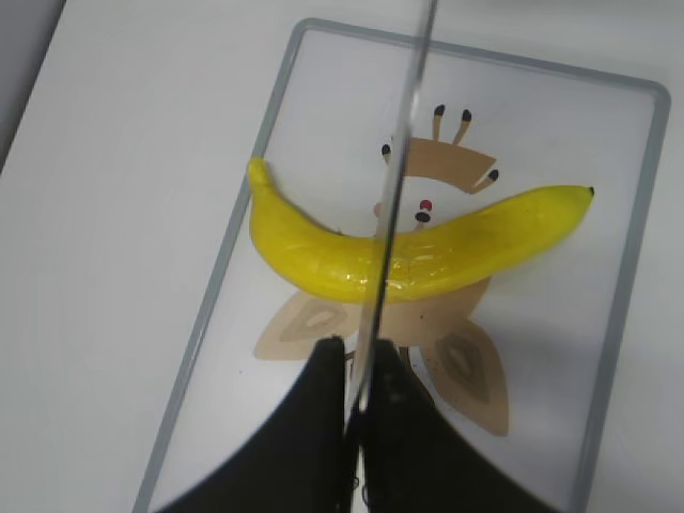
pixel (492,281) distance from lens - 28.7 cm
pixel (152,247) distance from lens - 32.3 cm
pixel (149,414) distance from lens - 30.5 cm
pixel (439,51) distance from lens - 31.8 cm
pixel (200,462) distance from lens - 29.3 cm
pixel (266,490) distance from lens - 6.5 cm
